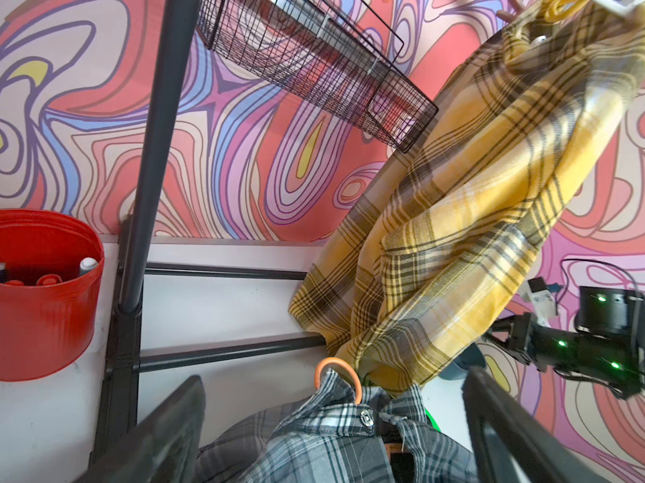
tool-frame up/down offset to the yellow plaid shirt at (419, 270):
Down 8.6 centimetres.
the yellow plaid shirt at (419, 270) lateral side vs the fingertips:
Right.
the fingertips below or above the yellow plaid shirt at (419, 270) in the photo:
Below.
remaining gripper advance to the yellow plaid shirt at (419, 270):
20.2 centimetres.
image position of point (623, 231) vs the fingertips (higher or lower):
Higher.
